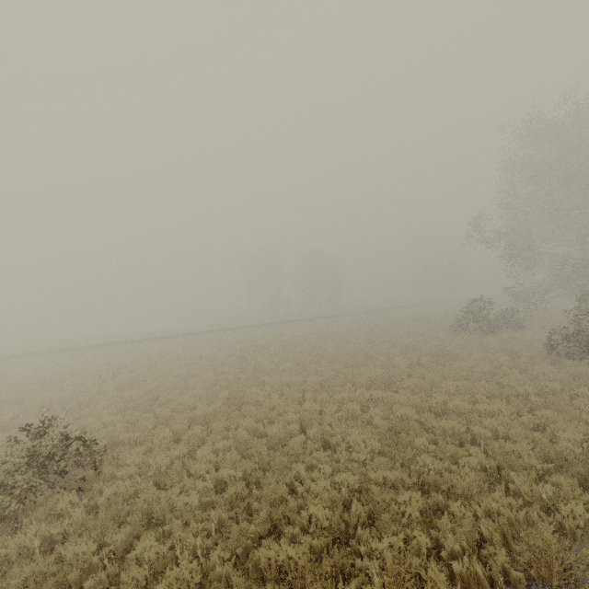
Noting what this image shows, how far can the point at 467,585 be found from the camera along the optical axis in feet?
14.9

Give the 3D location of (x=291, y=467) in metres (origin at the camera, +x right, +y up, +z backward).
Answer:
(-0.08, -4.56, -7.73)

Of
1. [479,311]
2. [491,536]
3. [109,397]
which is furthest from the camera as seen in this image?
[479,311]

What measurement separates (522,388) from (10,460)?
611 inches

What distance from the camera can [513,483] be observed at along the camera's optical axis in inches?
263

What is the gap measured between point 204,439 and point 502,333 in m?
22.4

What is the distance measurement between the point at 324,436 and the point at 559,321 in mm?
25630

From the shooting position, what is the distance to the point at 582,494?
5.95 meters

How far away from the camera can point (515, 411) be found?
964 centimetres

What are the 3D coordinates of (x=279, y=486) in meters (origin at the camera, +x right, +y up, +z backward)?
(-0.34, -4.27, -6.56)

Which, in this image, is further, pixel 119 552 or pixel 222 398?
pixel 222 398

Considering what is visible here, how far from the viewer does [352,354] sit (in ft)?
64.2

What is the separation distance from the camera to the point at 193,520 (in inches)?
249

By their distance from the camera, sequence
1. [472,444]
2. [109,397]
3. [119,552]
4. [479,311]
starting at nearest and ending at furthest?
[119,552] → [472,444] → [109,397] → [479,311]

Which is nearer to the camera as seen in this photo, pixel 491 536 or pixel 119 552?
pixel 491 536

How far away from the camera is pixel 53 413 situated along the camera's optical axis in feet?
41.0

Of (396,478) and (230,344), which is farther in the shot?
(230,344)

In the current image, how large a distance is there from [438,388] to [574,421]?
4.31 m

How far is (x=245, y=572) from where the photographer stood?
5.17m

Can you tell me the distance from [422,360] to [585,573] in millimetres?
12810

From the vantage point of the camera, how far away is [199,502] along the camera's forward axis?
6840 mm

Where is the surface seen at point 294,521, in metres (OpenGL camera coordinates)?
(-0.01, -4.57, -5.94)

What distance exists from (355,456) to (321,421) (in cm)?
260
